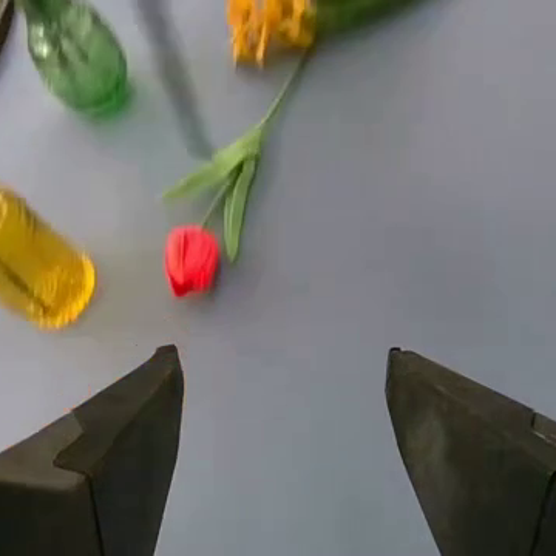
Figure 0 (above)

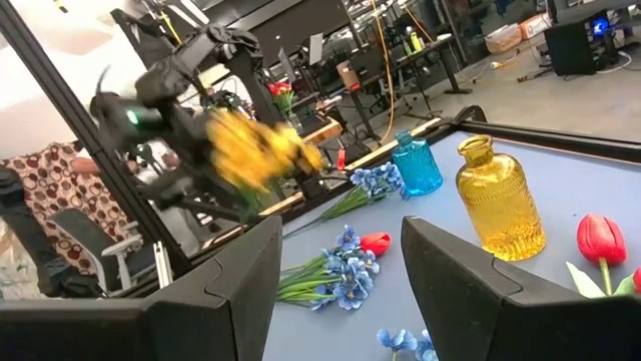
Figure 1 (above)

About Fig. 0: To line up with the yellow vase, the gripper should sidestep left.
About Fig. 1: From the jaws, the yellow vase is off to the right as seen in the photo.
